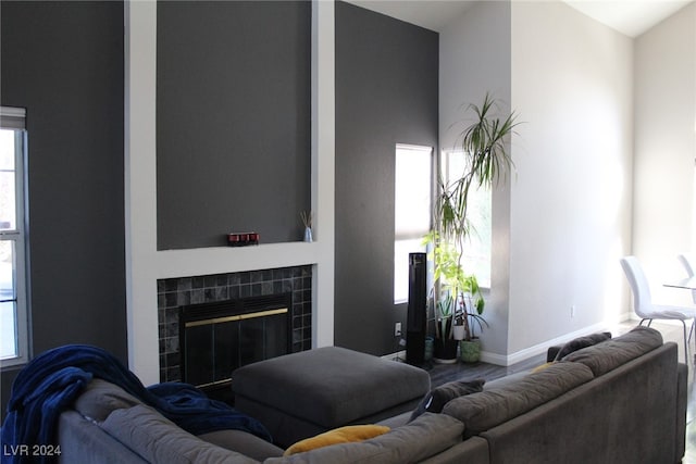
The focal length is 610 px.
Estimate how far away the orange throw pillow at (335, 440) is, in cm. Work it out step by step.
Edges: (285, 450), (390, 429)
True size ~ 34.7 cm
Apparent size = sqrt((390 - 285)**2 + (450 - 429)**2) = 107 px
Depth = focal length * true size / apparent size = 610 * 34.7 / 107 = 197.8 cm
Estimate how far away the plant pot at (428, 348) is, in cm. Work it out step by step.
Edges: (429, 336), (428, 360)
True size ~ 21.8 cm
Apparent size = sqrt((429 - 428)**2 + (360 - 336)**2) = 24 px
Depth = focal length * true size / apparent size = 610 * 21.8 / 24 = 554.1 cm
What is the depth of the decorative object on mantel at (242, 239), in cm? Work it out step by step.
Edges: (226, 240), (259, 238)
True size ~ 23.8 cm
Apparent size = sqrt((259 - 226)**2 + (240 - 238)**2) = 33 px
Depth = focal length * true size / apparent size = 610 * 23.8 / 33 = 439.9 cm
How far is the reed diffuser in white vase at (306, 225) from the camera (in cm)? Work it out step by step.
Edges: (305, 211), (307, 242)
True size ~ 24.7 cm
Apparent size = sqrt((307 - 305)**2 + (242 - 211)**2) = 31 px
Depth = focal length * true size / apparent size = 610 * 24.7 / 31 = 486.0 cm
